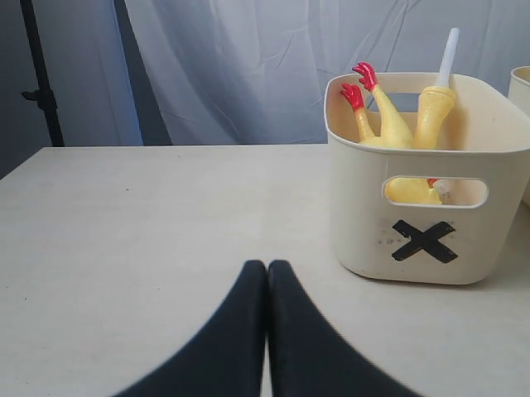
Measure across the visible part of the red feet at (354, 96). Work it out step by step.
Actual size ≈ 3.9 cm
Endpoints: (344, 83), (363, 107)
Size in the image = √((363 − 344)² + (107 − 83)²) = 31 px
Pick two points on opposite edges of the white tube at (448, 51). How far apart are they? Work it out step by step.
Actual size ≈ 7.8 cm
Endpoints: (441, 86), (453, 28)
Size in the image = √((453 − 441)² + (86 − 28)²) = 59 px
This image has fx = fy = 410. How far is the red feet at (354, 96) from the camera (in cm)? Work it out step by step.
Depth = focal length × actual size / size in the image = 410 × 3.9 / 31 = 51.6 cm
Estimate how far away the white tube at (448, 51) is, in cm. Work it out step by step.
Depth = focal length × actual size / size in the image = 410 × 7.8 / 59 = 54.2 cm
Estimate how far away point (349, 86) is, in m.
0.521
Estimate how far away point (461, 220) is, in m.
0.346
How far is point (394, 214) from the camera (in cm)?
35.2
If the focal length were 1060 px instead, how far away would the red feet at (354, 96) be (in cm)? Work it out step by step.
Depth = focal length × actual size / size in the image = 1060 × 3.9 / 31 = 133.4 cm
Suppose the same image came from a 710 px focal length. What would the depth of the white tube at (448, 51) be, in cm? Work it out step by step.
Depth = focal length × actual size / size in the image = 710 × 7.8 / 59 = 93.9 cm
